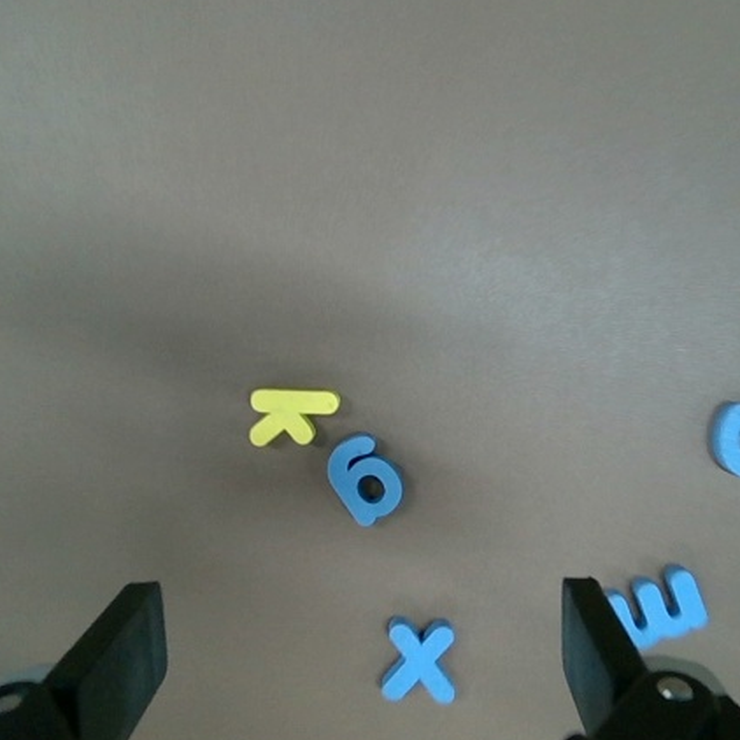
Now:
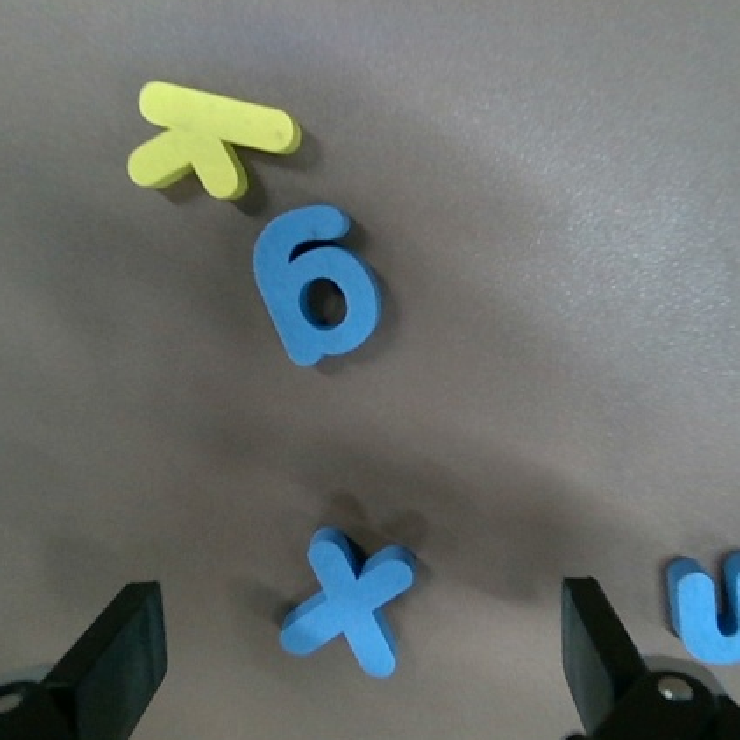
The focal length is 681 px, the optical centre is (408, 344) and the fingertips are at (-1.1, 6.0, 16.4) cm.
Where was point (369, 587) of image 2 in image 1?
[429, 648]
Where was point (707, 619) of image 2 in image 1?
[628, 622]
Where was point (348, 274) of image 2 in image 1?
[381, 470]
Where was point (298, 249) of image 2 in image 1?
[352, 462]
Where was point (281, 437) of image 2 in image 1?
[359, 568]
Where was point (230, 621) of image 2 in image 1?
[347, 689]
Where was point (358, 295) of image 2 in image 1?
[389, 480]
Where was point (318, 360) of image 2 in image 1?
[374, 521]
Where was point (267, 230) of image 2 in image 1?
[332, 455]
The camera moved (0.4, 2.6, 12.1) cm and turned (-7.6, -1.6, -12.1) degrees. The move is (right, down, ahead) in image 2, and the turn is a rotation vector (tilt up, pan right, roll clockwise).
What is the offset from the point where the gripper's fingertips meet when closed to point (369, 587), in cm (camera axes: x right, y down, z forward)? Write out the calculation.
Same point in image 1: (429, 648)
Lens distortion: small
With the camera's turn undone = (429, 648) rotated by (7.6, 1.6, 12.1) degrees = (395, 545)
Parallax in y = 545 - 587 = -42 px
Pixels from centre = 545 - 344 = 201 px
Depth = (focal length * move down - pixels from centre * move ahead) / parallax = (681 * 2.6 - 201 * 12.1) / (-42) = (1770.6 - 2432.1) / (-42) = -661.5 / (-42) = 15.8 cm
Right of the camera = (x - centre x) * depth / focal length = (369 - 408) * 15.8 / 681 = -0.9 cm
Down from the camera = (y - centre y) * depth / focal length = (587 - 344) * 15.8 / 681 = 5.6 cm
Offset = (right, down, depth) - fingertips = (-0.9, 5.6, 15.8) - (-1.1, 6.0, 16.4) = (0.2, -0.4, -0.6) cm
Is that point where the fingertips would close? yes
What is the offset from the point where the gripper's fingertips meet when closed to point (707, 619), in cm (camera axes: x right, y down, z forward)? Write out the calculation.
Same point in image 1: (628, 622)
Lens distortion: small
With the camera's turn undone = (628, 622) rotated by (7.6, 1.6, 12.1) degrees = (586, 563)
Parallax in x = 586 - 707 = -121 px
Pixels from centre = 586 - 408 = 178 px
Depth = (focal length * move right - pixels from centre * move ahead) / parallax = (681 * 0.4 - 178 * 12.1) / (-121) = (272.4 - 2153.8) / (-121) = -1881.4 / (-121) = 15.5 cm
Right of the camera = (x - centre x) * depth / focal length = (707 - 408) * 15.5 / 681 = 6.8 cm
Down from the camera = (y - centre y) * depth / focal length = (619 - 344) * 15.5 / 681 = 6.3 cm
Offset = (right, down, depth) - fingertips = (6.8, 6.3, 15.5) - (-1.1, 6.0, 16.4) = (7.9, 0.3, -0.9) cm
Is that point where the fingertips would close? no
